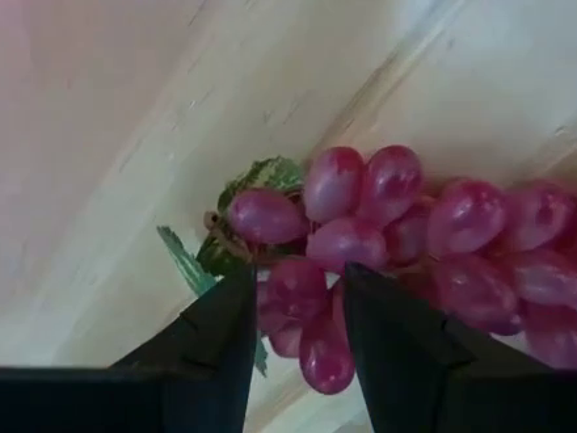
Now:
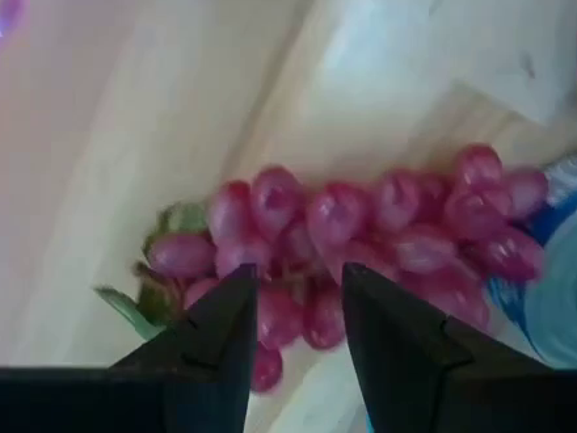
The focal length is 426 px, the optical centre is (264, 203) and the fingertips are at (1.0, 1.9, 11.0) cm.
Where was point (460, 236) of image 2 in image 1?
out of view
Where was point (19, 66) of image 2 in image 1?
out of view
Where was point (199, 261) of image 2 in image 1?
[284, 229]
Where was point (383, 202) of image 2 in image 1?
[524, 219]
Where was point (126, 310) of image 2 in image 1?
[185, 258]
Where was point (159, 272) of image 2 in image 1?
[235, 229]
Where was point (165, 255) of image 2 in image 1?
[247, 213]
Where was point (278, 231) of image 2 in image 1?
[388, 221]
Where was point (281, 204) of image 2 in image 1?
[401, 192]
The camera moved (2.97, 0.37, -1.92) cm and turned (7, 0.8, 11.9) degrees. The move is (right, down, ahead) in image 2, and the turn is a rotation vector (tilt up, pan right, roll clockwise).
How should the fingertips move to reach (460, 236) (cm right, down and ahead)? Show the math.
Same point in image 1: out of view, so can't triangulate
Depth by eye ≈ 13.3 cm
Right of the camera = (x - centre x) × depth / focal length = (460 - 264) × 13.3 / 426 = 6.1 cm
Down from the camera = (y - centre y) × depth / focal length = (236 - 203) × 13.3 / 426 = 1.0 cm
From the fingertips = (right, down, depth) - fingertips = (6.1, 1.0, 13.3) - (1.0, 1.9, 11.0) = (5.1, -0.9, 2.3) cm
Would the fingertips close on that exact spot? no
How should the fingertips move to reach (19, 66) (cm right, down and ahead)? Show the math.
Same point in image 1: out of view, so can't triangulate
Depth by eye ≈ 14.6 cm
Right of the camera = (x - centre x) × depth / focal length = (19 - 264) × 14.6 / 426 = -8.4 cm
Down from the camera = (y - centre y) × depth / focal length = (66 - 203) × 14.6 / 426 = -4.7 cm
From the fingertips = (right, down, depth) - fingertips = (-8.4, -4.7, 14.6) - (1.0, 1.9, 11.0) = (-9.4, -6.6, 3.6) cm
Would the fingertips close on that exact spot? no
